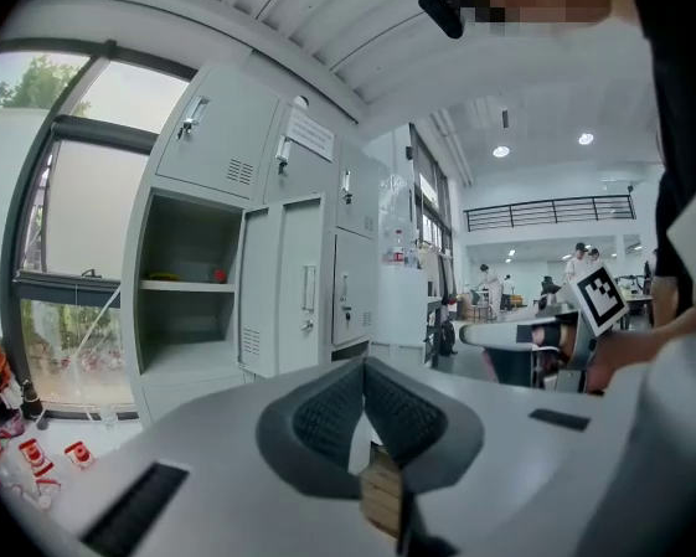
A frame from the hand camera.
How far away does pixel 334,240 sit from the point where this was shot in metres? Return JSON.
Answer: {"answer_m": 0.70}
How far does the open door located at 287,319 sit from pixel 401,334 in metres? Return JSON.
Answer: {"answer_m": 0.77}
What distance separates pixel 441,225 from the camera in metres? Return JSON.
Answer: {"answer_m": 4.21}
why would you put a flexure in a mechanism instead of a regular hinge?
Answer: A flexure moves by bending, so it avoids the friction and backlash of a regular hinge.
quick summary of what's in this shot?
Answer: A wide-angle view over a gripper facing a bank of light grey metal lockers beside a window, with people and tables further back in a large white room.
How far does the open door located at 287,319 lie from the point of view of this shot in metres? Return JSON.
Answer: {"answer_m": 0.40}
